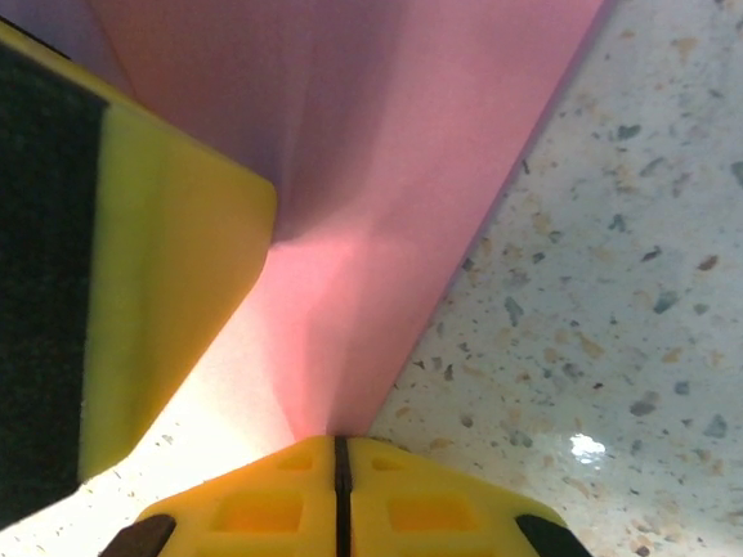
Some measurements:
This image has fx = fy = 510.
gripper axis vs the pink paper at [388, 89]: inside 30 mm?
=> no
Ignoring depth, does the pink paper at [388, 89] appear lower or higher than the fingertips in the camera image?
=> higher
